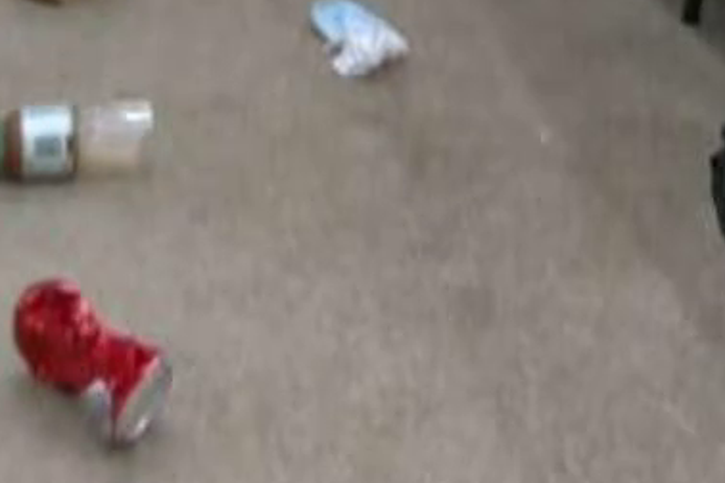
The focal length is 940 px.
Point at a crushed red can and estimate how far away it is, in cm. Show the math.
Position in the image: (102, 367)
Endpoints: (21, 297), (156, 417)
Span in pixels = √((156 − 21)² + (417 − 297)²) = 181 px
Real span ≈ 11.9 cm
Depth = focal length × real span ÷ span in pixels = 940 × 11.9 ÷ 181 = 61.8 cm
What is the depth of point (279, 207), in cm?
90.1
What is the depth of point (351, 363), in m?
0.736
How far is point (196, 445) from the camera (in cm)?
65.3
